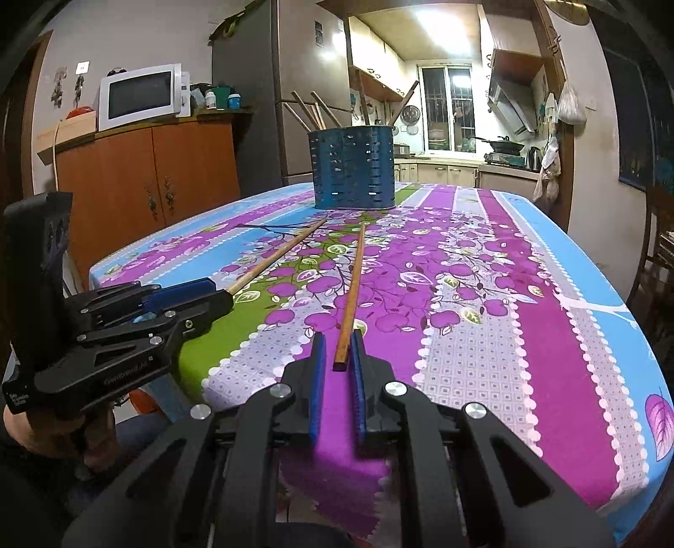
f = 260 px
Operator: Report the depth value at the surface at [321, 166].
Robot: It's roughly 41.2 cm from the lens.
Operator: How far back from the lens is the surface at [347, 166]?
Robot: 38.9 cm or so.
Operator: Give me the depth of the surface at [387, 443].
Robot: Roughly 6.7 cm from the viewpoint.
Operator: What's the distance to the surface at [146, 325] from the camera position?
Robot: That's 11.1 cm.
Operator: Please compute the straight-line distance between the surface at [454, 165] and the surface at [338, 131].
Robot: Roughly 292.8 cm in a straight line.
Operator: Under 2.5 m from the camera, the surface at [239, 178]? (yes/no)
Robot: Yes.
